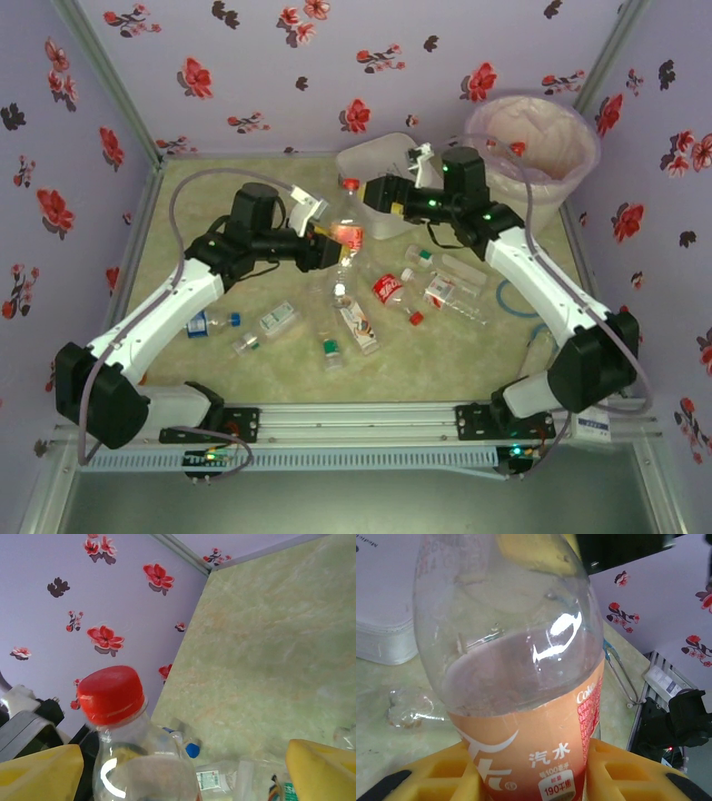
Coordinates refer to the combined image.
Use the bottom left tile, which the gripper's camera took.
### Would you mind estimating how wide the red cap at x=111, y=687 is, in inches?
1.1 inches

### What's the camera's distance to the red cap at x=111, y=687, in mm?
93 millimetres

